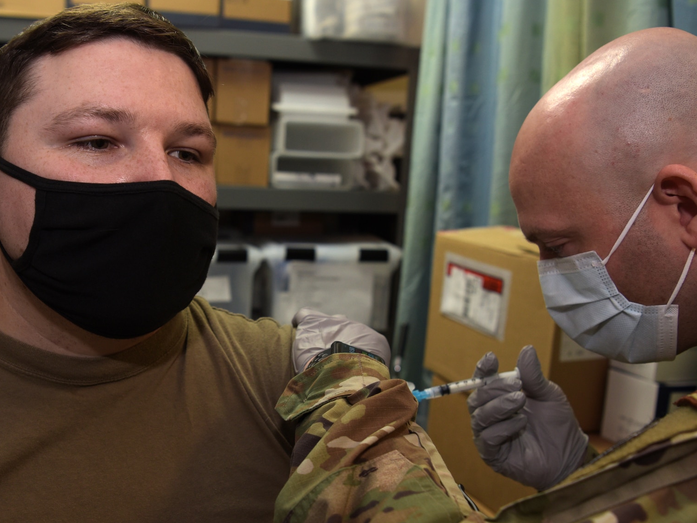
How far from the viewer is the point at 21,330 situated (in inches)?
35.3

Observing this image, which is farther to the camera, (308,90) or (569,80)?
(308,90)

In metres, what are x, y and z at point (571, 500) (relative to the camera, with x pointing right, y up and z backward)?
(0.23, -0.24, -0.62)

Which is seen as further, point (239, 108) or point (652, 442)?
point (239, 108)

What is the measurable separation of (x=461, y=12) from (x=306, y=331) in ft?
4.75

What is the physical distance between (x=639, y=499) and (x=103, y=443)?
67 centimetres

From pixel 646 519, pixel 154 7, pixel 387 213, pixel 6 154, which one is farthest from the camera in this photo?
pixel 387 213

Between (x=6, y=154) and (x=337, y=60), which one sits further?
(x=337, y=60)

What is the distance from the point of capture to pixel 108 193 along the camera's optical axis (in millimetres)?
800

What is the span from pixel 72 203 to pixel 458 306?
3.63 ft

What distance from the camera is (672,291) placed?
34.9 inches

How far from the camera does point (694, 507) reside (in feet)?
1.80

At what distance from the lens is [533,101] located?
6.02 ft

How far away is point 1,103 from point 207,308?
0.42 m

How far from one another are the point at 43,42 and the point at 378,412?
0.65 metres

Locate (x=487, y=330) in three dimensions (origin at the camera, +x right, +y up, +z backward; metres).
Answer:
(0.35, -0.17, -1.56)

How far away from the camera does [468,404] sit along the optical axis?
1.22m

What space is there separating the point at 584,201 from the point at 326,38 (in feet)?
5.01

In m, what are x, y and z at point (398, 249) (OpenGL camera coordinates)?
(0.20, 0.05, -2.44)

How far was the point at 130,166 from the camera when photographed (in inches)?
32.6

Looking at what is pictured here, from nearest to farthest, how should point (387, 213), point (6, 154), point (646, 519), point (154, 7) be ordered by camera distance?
point (646, 519) < point (6, 154) < point (154, 7) < point (387, 213)

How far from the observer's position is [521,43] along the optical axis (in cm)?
182

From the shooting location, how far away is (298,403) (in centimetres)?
86
